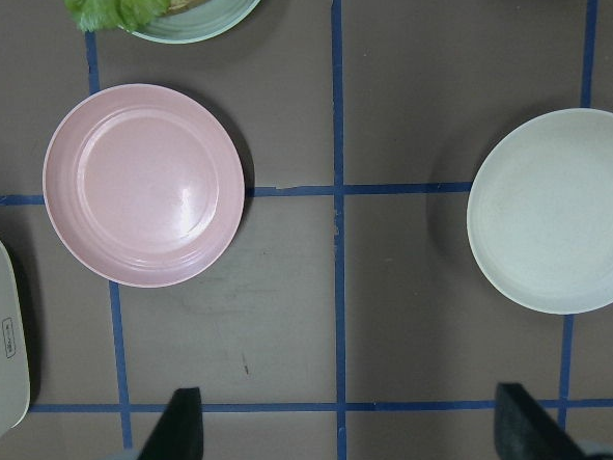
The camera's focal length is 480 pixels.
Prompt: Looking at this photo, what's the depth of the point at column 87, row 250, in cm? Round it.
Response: 49 cm

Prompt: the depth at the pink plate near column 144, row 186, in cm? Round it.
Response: 49 cm

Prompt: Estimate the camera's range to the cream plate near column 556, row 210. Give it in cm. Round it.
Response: 48 cm

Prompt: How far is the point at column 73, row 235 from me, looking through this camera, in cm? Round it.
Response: 49 cm

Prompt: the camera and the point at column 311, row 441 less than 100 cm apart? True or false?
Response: True

